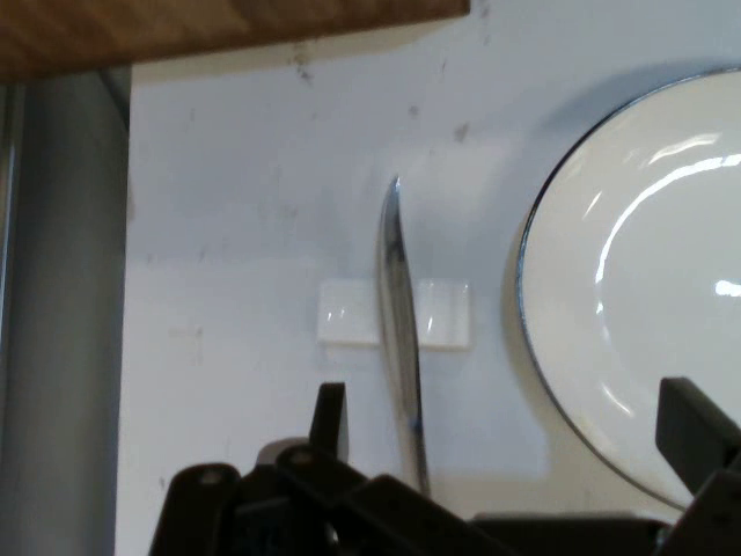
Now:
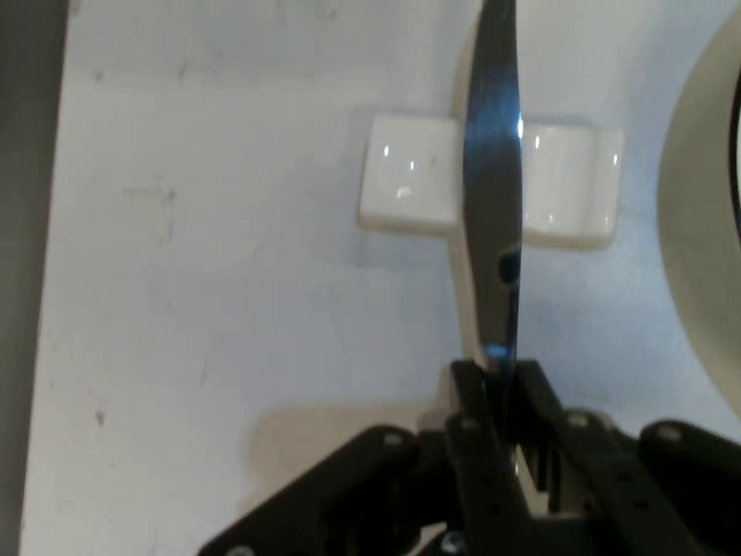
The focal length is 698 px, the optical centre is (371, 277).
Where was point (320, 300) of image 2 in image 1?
[299, 395]
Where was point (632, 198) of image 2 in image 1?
[485, 318]
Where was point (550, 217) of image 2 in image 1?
[434, 335]
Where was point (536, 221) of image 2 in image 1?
[426, 338]
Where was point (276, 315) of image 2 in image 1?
[271, 406]
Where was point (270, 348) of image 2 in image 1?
[269, 428]
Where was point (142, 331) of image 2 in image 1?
[187, 423]
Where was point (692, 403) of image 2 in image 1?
[531, 445]
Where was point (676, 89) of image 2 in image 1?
[506, 249]
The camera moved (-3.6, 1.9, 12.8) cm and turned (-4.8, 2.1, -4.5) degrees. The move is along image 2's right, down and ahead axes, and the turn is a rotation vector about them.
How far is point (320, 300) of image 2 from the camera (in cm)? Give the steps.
In image 1: (299, 395)
Lens distortion: small
Corrected for the turn = (299, 395) rotated by (4.8, -2.1, 4.5) degrees = (267, 329)
Disparity in x = 267 - 320 = -53 px
Pixels from centre = 267 - 371 = -104 px
Depth = (focal length · move right - pixels from centre · move ahead) / disparity = (698 · (-3.6) - (-104) · 12.8) / (-53) = (-2512.8 - (-1331.2)) / (-53) = -1181.6 / (-53) = 22.3 cm
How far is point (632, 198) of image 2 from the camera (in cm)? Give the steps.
In image 1: (485, 318)
Lens distortion: small
Corrected for the turn = (485, 318) rotated by (4.8, -2.1, 4.5) degrees = (457, 267)
Disparity in x = 457 - 632 = -175 px
Pixels from centre = 457 - 371 = 86 px
Depth = (focal length · move right - pixels from centre · move ahead) / disparity = (698 · (-3.6) - 86 · 12.8) / (-175) = (-2512.8 - 1100.8) / (-175) = -3613.6 / (-175) = 20.6 cm
